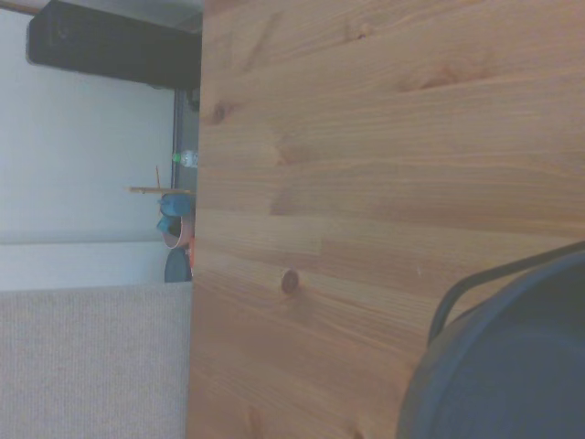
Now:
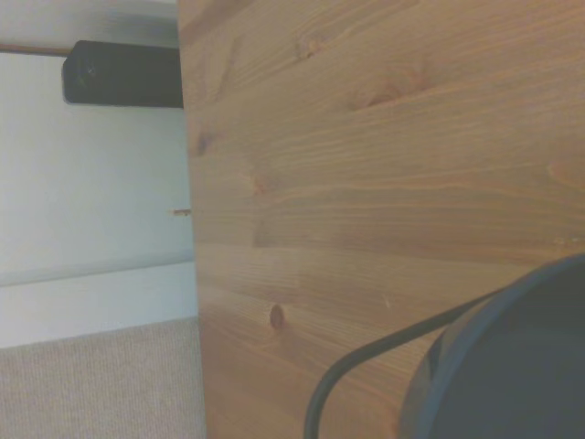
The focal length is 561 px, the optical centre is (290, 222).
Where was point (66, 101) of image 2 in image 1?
[29, 60]
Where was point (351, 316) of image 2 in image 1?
[377, 281]
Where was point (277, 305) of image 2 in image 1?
[292, 271]
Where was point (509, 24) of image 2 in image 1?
[576, 28]
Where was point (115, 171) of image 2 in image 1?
[74, 139]
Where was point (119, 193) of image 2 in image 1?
[75, 162]
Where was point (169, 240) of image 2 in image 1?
[122, 217]
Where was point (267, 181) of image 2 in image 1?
[295, 152]
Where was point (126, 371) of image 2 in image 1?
[116, 328]
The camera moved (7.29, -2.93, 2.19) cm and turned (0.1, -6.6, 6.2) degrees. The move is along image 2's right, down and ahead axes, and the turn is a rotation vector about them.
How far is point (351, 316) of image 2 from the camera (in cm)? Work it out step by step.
Match in image 1: (377, 281)
Lens distortion: small
Corrected for the turn = (377, 281) rotated by (-0.1, 6.6, -6.2) degrees = (451, 270)
Disparity in x = 451 - 351 = 100 px
Pixels from centre = 451 - 290 = 161 px
Depth = (focal length · move right - pixels from centre · move ahead) / disparity = (561 · 7.29 - 161 · 2.19) / 100 = (4089.69 - 352.59) / 100 = 3737.1 / 100 = 37.4 cm
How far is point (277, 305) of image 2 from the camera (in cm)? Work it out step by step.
Match in image 1: (292, 271)
Lens distortion: small
Corrected for the turn = (292, 271) rotated by (-0.1, 6.6, -6.2) degrees = (362, 268)
Disparity in x = 362 - 277 = 85 px
Pixels from centre = 362 - 290 = 72 px
Depth = (focal length · move right - pixels from centre · move ahead) / disparity = (561 · 7.29 - 72 · 2.19) / 85 = (4089.69 - 157.68) / 85 = 3932.01 / 85 = 46.3 cm
